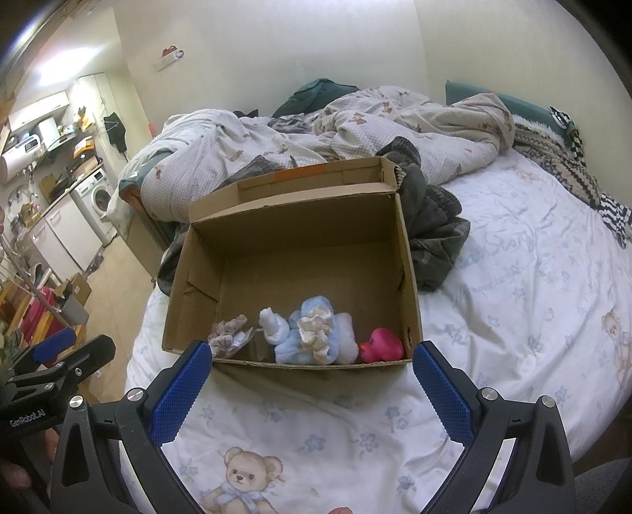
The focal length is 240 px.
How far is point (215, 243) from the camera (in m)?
0.357
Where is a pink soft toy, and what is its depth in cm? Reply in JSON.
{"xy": [381, 344], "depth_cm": 25.0}
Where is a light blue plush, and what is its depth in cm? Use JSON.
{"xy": [333, 344], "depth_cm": 25.6}
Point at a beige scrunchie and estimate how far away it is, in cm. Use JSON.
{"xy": [229, 330], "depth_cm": 30.5}
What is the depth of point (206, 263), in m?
0.345
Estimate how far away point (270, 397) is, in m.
0.264
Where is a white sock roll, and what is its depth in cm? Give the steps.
Pixel: (273, 324)
Endpoints: (262, 331), (285, 319)
Span in the image = √((285 − 262)² + (331 − 319)²) = 26 px
True span ≈ 3.1 cm
Distance = focal length × true span ÷ span in the image = 240 × 3.1 ÷ 26 = 28.6 cm
